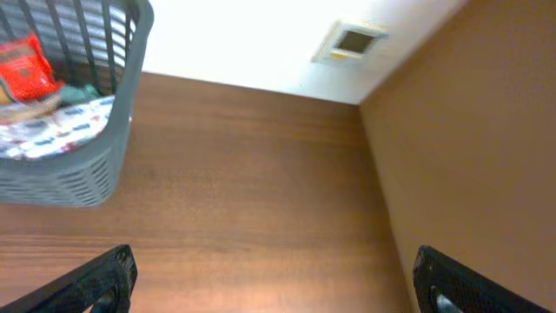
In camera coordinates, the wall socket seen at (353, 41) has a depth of 64 cm.
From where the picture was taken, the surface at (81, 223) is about 48 cm away.
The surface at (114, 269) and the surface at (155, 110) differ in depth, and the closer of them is the surface at (114, 269).
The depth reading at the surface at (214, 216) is 57 cm.
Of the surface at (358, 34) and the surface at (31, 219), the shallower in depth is the surface at (31, 219).
